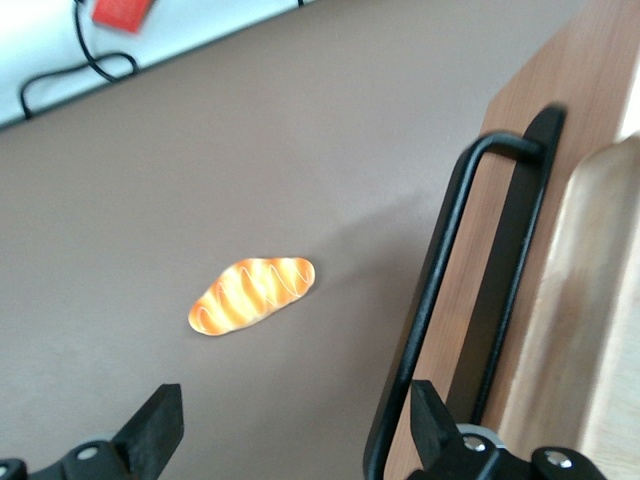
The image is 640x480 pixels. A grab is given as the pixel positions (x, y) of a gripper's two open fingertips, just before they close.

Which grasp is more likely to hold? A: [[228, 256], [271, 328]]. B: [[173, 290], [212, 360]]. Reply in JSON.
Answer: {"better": "A", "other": "slips"}

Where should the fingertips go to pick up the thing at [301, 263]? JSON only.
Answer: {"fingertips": [[233, 256], [272, 325]]}

